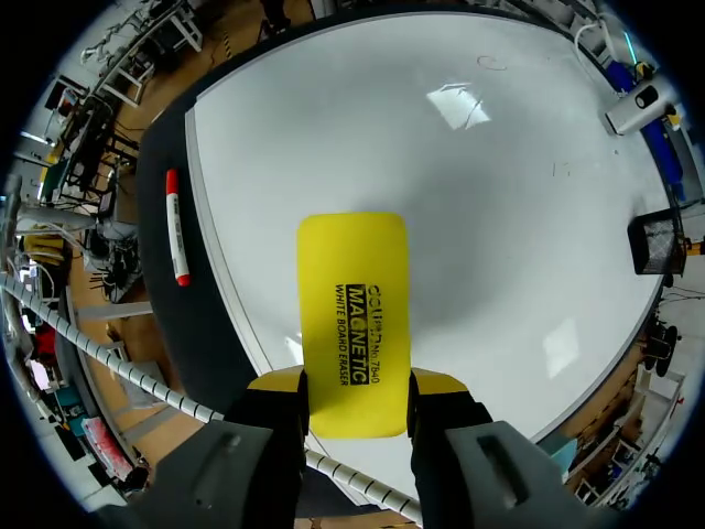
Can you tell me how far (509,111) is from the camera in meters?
0.164

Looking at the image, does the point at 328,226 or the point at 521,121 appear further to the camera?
the point at 521,121

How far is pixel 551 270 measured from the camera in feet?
0.520

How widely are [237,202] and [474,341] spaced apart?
0.775ft

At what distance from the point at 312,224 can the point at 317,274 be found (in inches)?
0.83

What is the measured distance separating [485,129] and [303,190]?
17.9 cm

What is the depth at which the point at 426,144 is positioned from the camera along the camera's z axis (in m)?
0.172

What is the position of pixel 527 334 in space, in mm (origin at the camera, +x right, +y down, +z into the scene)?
(149, 57, 159)

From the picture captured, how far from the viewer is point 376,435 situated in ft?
0.276

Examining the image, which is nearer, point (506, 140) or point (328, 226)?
point (328, 226)

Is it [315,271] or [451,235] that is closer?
[315,271]

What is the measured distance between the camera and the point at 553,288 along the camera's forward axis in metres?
0.158

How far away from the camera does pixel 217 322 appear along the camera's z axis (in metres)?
0.188

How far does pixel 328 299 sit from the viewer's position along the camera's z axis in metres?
0.090

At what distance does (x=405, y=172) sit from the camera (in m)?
0.173

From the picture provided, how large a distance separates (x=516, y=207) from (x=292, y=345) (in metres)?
0.223

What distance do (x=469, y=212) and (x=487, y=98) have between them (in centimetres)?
14.2

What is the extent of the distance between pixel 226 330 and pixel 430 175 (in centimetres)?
22.4

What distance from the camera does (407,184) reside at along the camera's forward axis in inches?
6.78

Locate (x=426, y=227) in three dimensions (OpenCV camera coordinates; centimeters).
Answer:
(5.2, -3.2, 17.0)

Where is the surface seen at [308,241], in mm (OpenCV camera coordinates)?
(-20, -11, 92)
